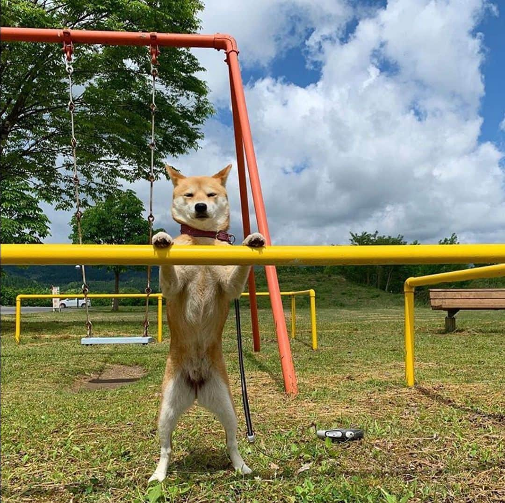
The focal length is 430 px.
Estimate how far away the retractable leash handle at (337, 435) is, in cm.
247.9
